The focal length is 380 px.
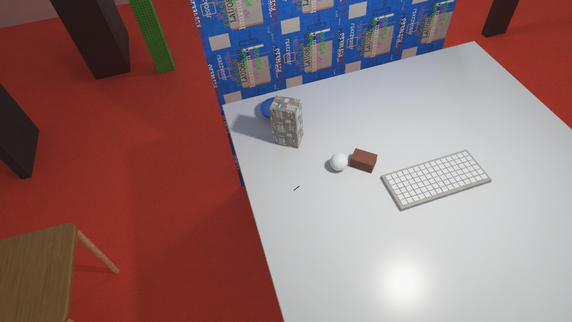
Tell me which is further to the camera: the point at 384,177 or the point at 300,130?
the point at 300,130

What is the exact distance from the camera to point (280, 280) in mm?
1005

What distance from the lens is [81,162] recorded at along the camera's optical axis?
2416 mm

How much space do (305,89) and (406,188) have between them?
0.572 meters

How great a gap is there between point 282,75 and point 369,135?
56.0 cm

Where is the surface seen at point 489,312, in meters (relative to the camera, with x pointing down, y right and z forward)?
(0.368, 0.494, 0.919)

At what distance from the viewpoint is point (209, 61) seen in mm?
1515

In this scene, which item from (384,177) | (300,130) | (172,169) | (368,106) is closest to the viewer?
(384,177)

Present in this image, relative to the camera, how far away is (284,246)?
1.066 meters

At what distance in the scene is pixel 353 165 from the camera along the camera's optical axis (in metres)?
1.210

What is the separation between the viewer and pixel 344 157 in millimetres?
1184

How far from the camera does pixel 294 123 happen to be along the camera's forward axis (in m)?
1.195

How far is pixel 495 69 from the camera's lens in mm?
1473

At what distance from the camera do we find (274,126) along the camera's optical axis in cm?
123.4

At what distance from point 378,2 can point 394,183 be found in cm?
81.1

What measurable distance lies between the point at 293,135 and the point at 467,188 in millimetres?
554

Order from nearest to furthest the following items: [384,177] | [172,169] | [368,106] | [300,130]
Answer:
[384,177]
[300,130]
[368,106]
[172,169]

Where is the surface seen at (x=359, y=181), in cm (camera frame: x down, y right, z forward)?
(6.3, 22.9, 118.7)

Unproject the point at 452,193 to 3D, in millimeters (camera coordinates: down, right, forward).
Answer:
(98, 497, 1129)

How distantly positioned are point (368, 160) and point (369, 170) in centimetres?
3.6

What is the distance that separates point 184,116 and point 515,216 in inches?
82.74

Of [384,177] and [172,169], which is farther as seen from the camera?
[172,169]

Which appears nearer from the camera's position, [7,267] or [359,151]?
[359,151]
